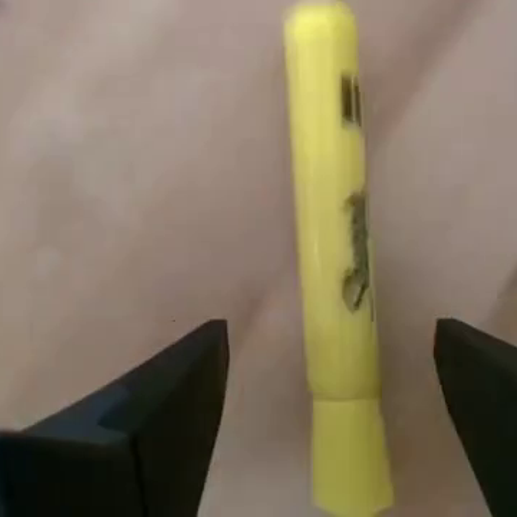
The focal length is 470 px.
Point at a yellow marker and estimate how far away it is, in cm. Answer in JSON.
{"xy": [352, 486], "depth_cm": 11.1}
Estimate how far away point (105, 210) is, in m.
0.14
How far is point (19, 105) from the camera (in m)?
0.15
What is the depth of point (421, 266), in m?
0.12
